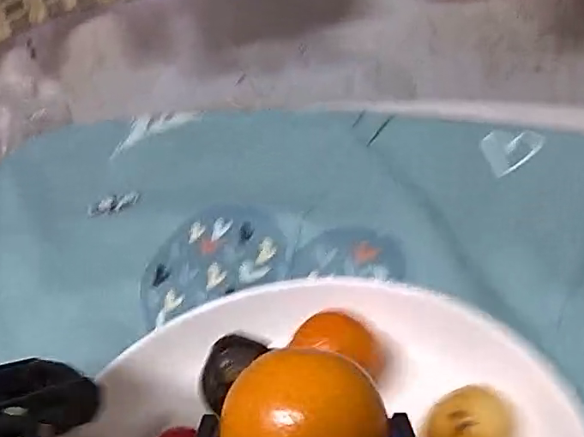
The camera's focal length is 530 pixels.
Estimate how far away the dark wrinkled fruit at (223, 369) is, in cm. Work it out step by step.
Real size ~ 3.6 cm
Opposite edges: (203, 396), (248, 338)
Size in the image = sqrt((248 - 203)**2 + (396 - 338)**2) = 73 px
Depth = focal length * real size / size in the image = 530 * 3.6 / 73 = 26.1 cm
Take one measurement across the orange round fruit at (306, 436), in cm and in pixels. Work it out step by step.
Real size ~ 3.5 cm
Opposite edges: (219, 436), (388, 436)
Size in the image = 388 - 219 = 169 px
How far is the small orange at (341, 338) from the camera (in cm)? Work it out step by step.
Real size ~ 3.9 cm
Opposite edges: (302, 323), (383, 354)
Size in the image = sqrt((383 - 302)**2 + (354 - 323)**2) = 87 px
Depth = focal length * real size / size in the image = 530 * 3.9 / 87 = 23.8 cm
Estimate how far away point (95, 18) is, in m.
0.913
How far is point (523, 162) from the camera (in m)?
0.348
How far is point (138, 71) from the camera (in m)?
0.997
